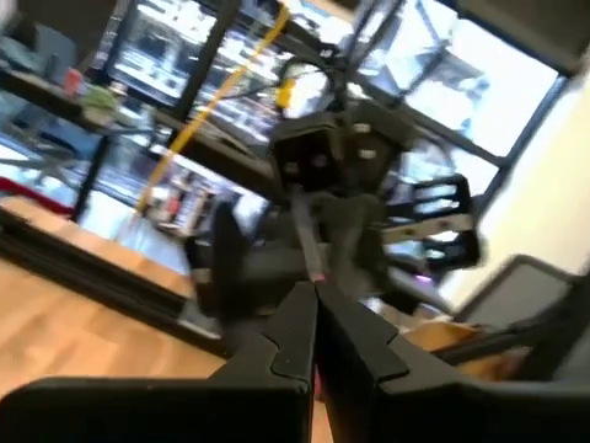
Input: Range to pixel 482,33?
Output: 323.0 cm
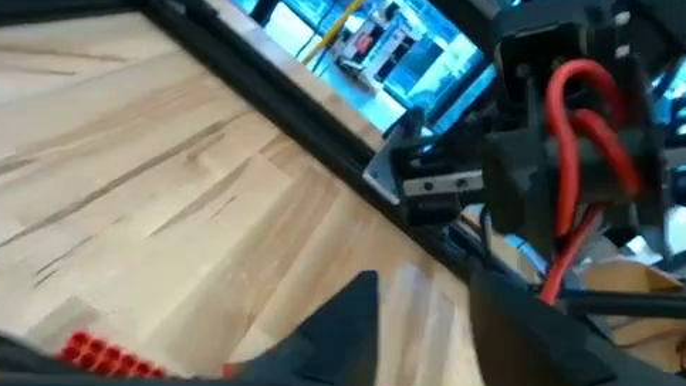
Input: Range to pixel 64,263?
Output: 25.8 cm
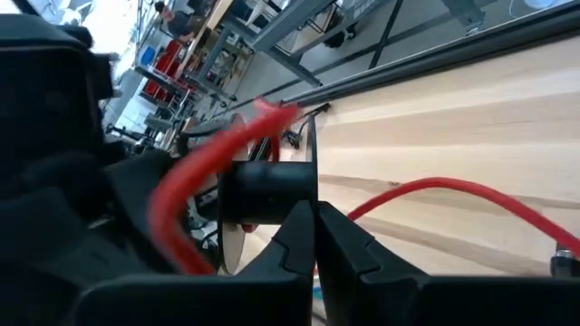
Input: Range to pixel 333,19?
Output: 163.5 cm
